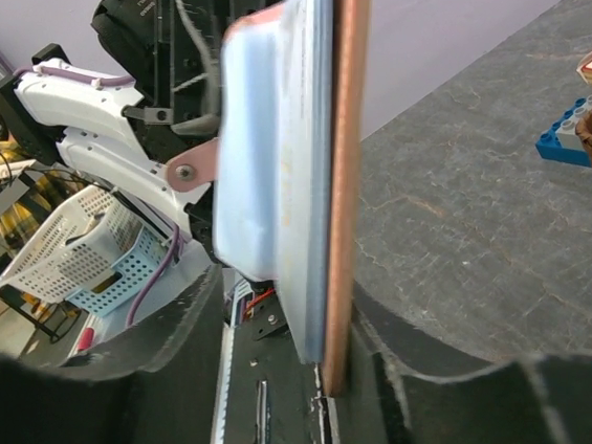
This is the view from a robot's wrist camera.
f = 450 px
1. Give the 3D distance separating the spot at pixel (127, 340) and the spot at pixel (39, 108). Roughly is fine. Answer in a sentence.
A straight line from the spot at pixel (127, 340) to the spot at pixel (39, 108) would be 493 millimetres long.
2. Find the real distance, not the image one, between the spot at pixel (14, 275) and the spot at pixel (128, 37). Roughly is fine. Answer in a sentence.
The distance of the spot at pixel (14, 275) from the spot at pixel (128, 37) is about 695 millimetres.
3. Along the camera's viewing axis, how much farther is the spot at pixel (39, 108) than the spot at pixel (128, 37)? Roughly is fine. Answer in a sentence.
The spot at pixel (39, 108) is more remote from the camera than the spot at pixel (128, 37) by 159 millimetres.
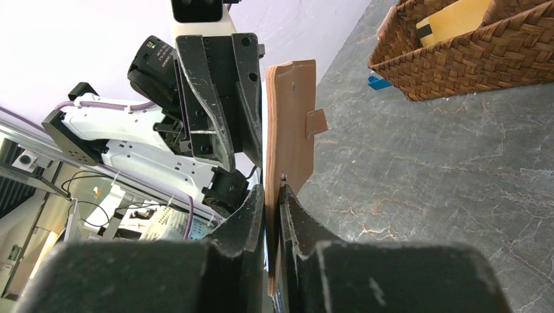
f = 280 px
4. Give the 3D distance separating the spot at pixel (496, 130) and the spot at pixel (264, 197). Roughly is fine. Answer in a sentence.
A straight line from the spot at pixel (496, 130) to the spot at pixel (264, 197) would be 245 millimetres long.
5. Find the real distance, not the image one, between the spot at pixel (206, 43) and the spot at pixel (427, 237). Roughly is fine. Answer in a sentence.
The distance of the spot at pixel (206, 43) from the spot at pixel (427, 237) is about 259 millimetres.
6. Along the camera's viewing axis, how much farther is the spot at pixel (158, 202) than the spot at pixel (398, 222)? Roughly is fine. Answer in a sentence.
The spot at pixel (158, 202) is more remote from the camera than the spot at pixel (398, 222) by 570 millimetres.
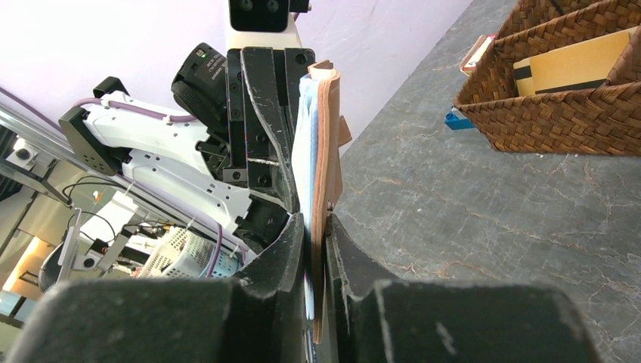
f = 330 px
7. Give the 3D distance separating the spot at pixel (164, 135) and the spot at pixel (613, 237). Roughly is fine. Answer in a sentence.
A straight line from the spot at pixel (164, 135) to the spot at pixel (613, 237) would be 440 millimetres long.
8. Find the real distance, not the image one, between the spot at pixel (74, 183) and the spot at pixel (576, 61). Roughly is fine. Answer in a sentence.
The distance of the spot at pixel (74, 183) from the spot at pixel (576, 61) is about 963 millimetres.
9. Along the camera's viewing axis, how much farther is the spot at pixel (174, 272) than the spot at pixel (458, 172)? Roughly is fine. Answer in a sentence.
The spot at pixel (174, 272) is more remote from the camera than the spot at pixel (458, 172) by 403 millimetres.
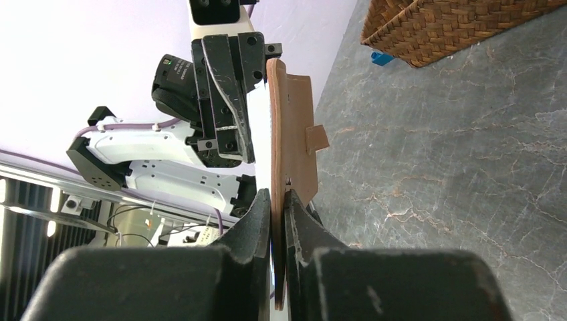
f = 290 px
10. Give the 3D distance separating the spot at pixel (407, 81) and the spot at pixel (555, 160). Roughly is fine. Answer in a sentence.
A straight line from the spot at pixel (407, 81) to the spot at pixel (555, 160) would be 214 millimetres long.
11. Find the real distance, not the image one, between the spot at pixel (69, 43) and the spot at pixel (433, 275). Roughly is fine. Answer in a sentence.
The distance of the spot at pixel (69, 43) from the spot at pixel (433, 275) is about 919 millimetres.
